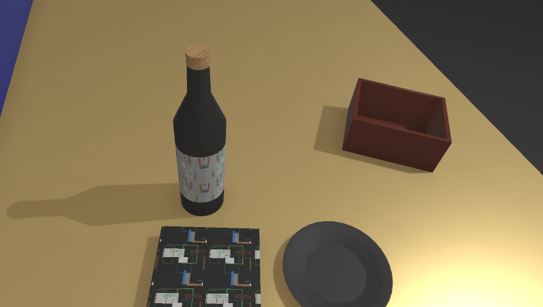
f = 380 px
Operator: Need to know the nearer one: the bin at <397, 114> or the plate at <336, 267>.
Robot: the plate
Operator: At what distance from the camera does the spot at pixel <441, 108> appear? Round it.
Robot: 81 centimetres
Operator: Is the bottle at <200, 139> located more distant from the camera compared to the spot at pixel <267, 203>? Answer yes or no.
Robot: no
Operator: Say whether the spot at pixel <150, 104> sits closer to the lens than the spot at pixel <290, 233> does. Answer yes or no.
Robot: no
